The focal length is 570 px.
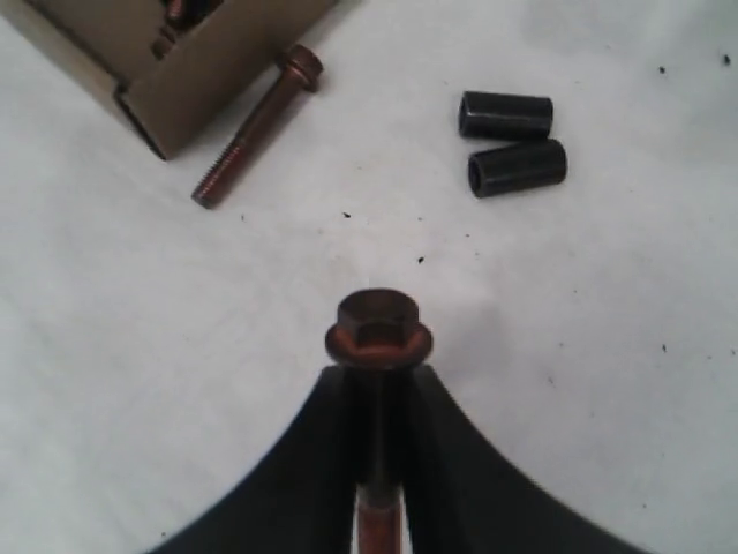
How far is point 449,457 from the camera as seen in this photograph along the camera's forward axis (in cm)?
8.0

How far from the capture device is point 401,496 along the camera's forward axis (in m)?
0.115

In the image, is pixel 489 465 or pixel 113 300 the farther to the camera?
pixel 113 300

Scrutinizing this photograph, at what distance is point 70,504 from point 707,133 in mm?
280

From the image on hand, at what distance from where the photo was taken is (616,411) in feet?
0.687

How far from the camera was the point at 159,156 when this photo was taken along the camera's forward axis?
0.221 m

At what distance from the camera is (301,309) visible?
0.697 feet

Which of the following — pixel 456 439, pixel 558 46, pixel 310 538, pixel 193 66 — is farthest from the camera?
pixel 558 46

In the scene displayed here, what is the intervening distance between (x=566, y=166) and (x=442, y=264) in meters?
0.060

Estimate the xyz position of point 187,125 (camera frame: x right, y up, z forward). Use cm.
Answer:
(-6.9, 4.8, 21.7)

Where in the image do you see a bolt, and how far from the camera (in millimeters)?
(379, 329), 98 millimeters

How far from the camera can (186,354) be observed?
0.675 feet

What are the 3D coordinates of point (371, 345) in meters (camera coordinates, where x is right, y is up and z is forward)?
(0.000, -0.016, 0.099)

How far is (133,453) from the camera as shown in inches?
7.73

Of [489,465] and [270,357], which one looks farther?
[270,357]

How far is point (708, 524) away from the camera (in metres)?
0.201

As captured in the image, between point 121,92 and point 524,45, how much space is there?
0.164 meters

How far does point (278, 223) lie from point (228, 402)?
6.8 cm
